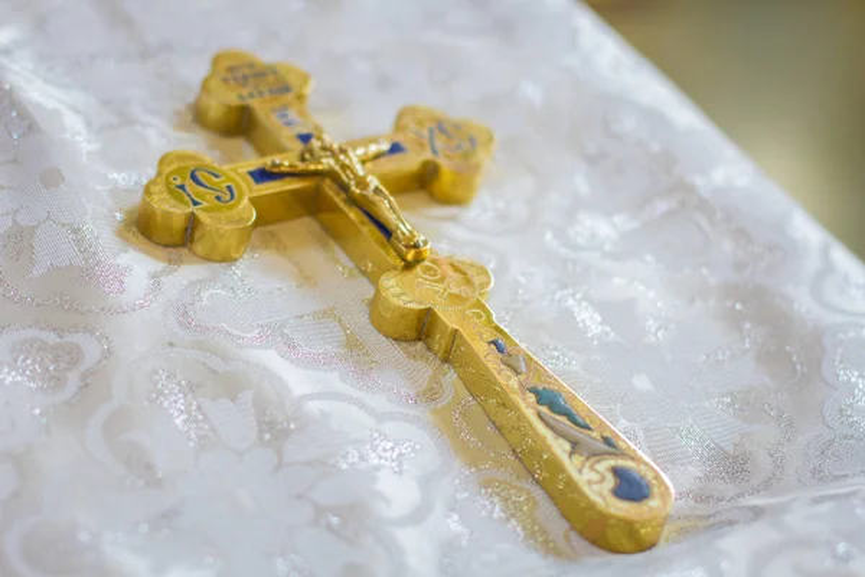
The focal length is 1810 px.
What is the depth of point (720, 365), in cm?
59.4
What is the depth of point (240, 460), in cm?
51.8
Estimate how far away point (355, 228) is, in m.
0.594
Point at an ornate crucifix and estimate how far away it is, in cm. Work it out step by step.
Pixel: (402, 271)
Opposite edges: (203, 85), (662, 518)
Span in pixels = sqrt((662 - 203)^2 + (518 - 85)^2) = 631 px
Physical span ≈ 20.0 cm
Depth = focal length * physical span / span in pixels = 1810 * 20.0 / 631 = 57.4 cm
